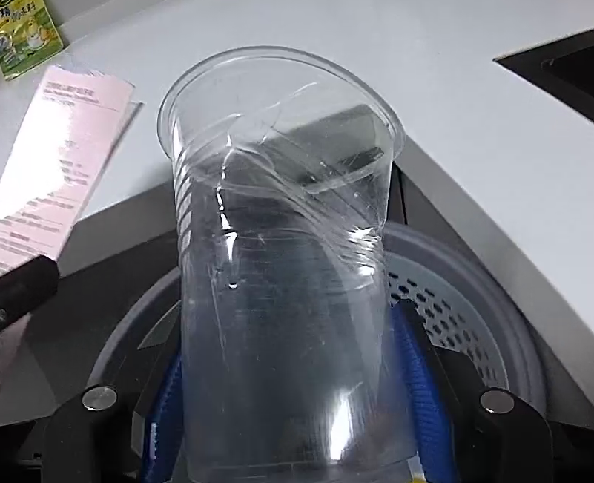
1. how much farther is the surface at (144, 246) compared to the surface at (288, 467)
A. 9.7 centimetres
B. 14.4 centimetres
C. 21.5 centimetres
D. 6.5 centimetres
C. 21.5 centimetres
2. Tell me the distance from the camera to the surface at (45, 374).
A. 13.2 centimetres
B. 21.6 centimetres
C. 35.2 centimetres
C. 35.2 centimetres
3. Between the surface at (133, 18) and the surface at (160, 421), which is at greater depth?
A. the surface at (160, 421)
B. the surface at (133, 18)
B. the surface at (133, 18)
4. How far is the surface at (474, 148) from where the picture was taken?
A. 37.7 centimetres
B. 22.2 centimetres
B. 22.2 centimetres
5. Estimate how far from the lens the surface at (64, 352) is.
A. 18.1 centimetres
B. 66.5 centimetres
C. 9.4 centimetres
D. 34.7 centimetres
D. 34.7 centimetres
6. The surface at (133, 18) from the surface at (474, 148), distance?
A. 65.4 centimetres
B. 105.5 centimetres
A. 65.4 centimetres
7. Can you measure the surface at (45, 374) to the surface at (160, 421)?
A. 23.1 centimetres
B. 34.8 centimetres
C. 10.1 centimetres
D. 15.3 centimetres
B. 34.8 centimetres
